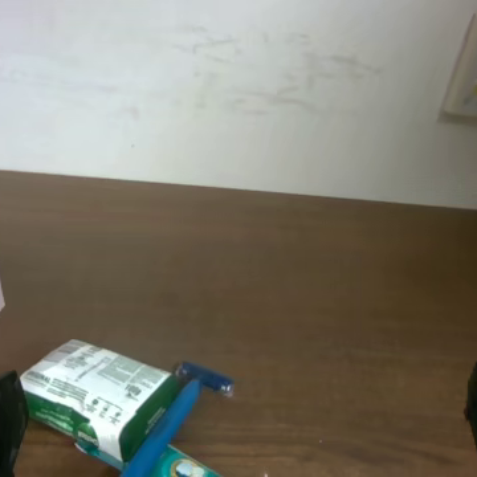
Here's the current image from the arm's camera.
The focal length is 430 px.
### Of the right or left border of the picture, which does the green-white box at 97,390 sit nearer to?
Left

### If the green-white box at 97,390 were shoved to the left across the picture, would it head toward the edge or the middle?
The edge

